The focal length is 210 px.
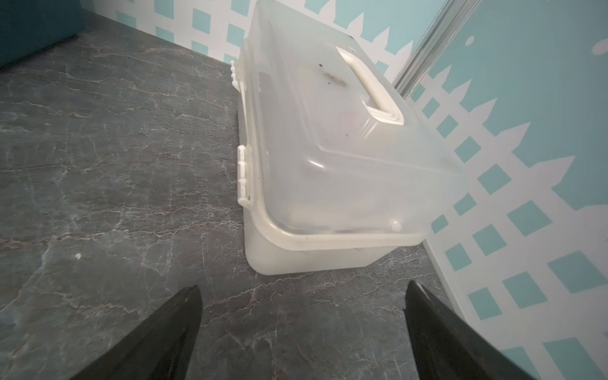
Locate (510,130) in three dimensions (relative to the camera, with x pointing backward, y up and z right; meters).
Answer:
(-0.285, 0.067, 0.284)

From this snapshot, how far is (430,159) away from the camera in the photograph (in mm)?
152

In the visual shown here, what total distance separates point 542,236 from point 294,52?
12.72 inches

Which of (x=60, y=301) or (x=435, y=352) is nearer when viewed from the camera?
(x=435, y=352)

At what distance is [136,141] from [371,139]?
23.2 cm

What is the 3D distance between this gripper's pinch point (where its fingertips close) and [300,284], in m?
0.10

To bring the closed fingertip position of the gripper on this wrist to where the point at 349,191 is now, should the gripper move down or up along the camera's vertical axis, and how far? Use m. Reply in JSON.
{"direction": "up", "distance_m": 0.046}

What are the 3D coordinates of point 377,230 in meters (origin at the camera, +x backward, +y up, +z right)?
(-0.164, -0.033, 0.060)

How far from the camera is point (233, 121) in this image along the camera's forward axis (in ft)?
1.00

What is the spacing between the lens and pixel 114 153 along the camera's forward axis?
0.20 m

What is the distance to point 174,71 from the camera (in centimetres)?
32.6

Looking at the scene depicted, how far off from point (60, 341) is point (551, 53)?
20.38 inches

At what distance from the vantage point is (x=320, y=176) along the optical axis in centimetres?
11.5

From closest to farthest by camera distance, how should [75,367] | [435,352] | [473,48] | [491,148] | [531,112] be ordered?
[435,352] < [75,367] < [531,112] < [491,148] < [473,48]

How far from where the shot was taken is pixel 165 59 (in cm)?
33.6

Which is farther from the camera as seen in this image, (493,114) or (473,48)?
(473,48)

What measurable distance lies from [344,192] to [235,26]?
1.386 ft

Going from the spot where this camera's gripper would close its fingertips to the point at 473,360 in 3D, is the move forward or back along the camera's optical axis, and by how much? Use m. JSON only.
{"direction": "back", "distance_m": 0.036}

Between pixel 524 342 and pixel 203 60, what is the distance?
580mm

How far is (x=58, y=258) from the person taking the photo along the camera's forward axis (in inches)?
5.52

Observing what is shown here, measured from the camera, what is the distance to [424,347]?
0.269 ft

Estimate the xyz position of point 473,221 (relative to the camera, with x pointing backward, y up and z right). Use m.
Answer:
(-0.308, -0.050, 0.252)

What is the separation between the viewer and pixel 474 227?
12.01 inches

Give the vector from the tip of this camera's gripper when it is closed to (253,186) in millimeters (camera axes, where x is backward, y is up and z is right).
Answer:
(-45, 49, -31)

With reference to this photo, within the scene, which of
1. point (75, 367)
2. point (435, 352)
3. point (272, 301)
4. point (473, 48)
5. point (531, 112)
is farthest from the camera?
point (473, 48)

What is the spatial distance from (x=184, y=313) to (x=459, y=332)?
9.7 centimetres

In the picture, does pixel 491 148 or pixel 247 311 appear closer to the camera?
pixel 247 311
